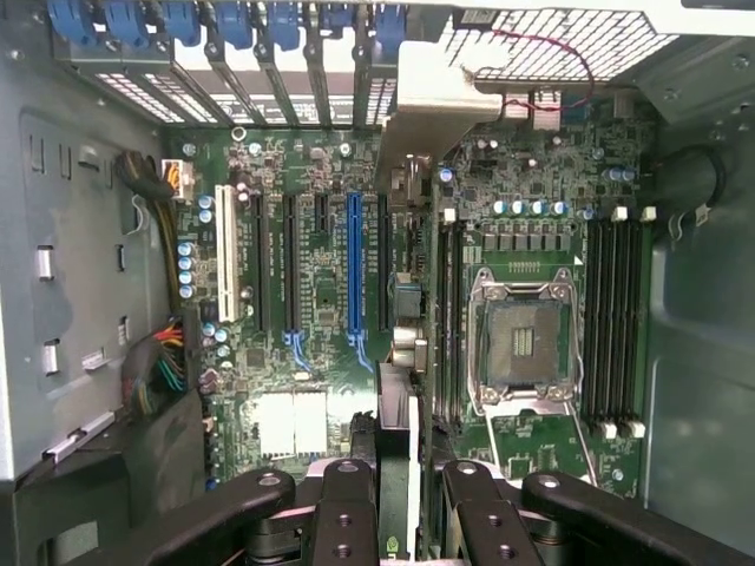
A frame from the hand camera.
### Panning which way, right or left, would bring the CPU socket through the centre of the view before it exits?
right

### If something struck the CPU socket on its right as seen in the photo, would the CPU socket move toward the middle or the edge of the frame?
the middle

